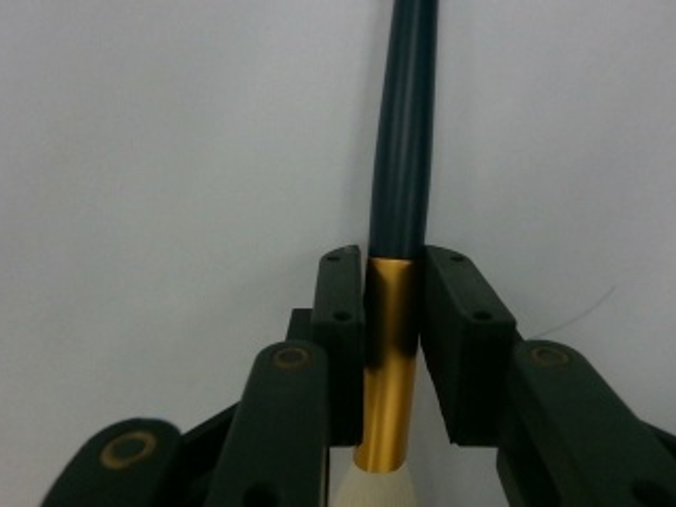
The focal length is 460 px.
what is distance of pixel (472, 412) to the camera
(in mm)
around 73 mm
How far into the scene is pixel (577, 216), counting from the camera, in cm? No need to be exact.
around 11 cm
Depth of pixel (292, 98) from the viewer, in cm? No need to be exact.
around 11 cm
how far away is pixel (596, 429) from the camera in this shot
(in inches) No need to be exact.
around 2 in
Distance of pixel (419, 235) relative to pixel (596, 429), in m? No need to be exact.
around 0.05 m
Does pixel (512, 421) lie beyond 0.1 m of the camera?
no
